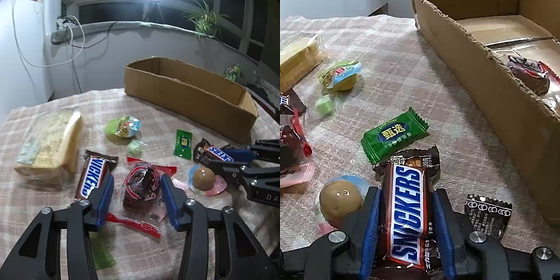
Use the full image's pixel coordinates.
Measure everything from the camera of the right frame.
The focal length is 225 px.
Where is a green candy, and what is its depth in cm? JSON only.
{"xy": [394, 135], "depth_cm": 15.1}
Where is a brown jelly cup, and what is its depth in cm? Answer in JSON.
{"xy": [339, 195], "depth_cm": 11.8}
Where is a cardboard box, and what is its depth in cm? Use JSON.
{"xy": [512, 111], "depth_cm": 10.4}
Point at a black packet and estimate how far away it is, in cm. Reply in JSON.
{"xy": [487, 217], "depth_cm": 10.8}
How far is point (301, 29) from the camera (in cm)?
31.6
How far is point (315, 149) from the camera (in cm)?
16.0
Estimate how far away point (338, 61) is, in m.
0.229
